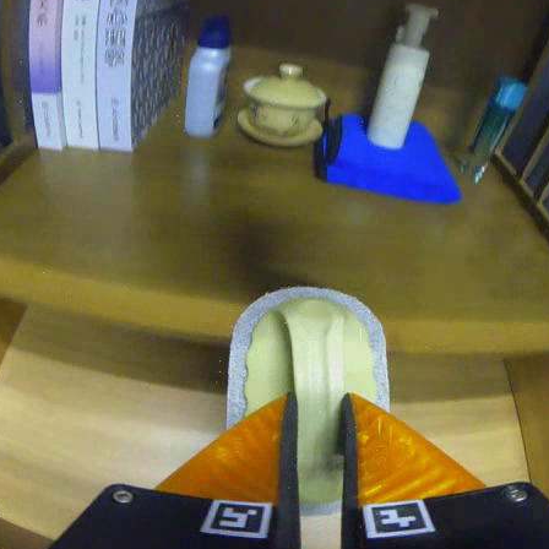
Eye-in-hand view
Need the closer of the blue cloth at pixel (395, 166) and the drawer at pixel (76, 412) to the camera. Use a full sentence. Comparing how far the blue cloth at pixel (395, 166) and the drawer at pixel (76, 412) are from the camera, the nearer is the drawer.
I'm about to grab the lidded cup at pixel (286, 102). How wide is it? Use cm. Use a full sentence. The physical width of the lidded cup at pixel (286, 102) comes out to 7.8 cm.
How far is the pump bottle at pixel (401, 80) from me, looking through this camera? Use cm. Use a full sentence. From the viewpoint of this photo, the pump bottle at pixel (401, 80) is 36.5 cm away.
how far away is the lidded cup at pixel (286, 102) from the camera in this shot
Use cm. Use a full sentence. From where the picture was taken, the lidded cup at pixel (286, 102) is about 34.3 cm away.
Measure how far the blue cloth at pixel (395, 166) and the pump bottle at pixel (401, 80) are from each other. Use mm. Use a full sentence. The distance separating the blue cloth at pixel (395, 166) and the pump bottle at pixel (401, 80) is roughly 101 mm.
